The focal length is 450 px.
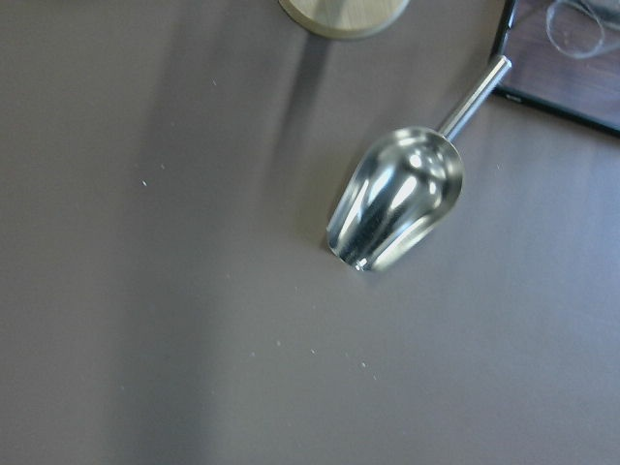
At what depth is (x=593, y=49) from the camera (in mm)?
468

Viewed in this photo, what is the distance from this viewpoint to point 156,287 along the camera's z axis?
42.3cm

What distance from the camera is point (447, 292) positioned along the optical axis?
0.454 metres

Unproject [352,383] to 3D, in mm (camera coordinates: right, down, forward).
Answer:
(40, 149, 440)

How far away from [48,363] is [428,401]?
0.363 metres

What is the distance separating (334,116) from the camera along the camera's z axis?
1.465 feet

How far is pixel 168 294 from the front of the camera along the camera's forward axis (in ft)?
1.389

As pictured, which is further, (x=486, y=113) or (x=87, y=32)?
(x=486, y=113)

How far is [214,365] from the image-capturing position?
0.426m

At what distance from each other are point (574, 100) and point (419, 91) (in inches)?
6.45

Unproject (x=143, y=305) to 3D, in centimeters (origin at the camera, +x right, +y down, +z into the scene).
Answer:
(-15.7, 7.0, 42.1)

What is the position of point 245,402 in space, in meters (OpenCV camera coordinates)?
(-0.063, 0.164, 0.428)

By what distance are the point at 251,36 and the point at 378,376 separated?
358 mm

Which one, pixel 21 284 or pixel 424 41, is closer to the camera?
pixel 21 284

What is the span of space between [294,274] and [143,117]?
0.208 meters

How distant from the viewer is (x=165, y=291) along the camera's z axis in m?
0.423

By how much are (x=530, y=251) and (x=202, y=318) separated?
33.8cm

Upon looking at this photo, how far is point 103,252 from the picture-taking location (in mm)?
418

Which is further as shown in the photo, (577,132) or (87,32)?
(577,132)

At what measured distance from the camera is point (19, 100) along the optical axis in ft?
1.361

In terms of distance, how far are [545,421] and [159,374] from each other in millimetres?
391
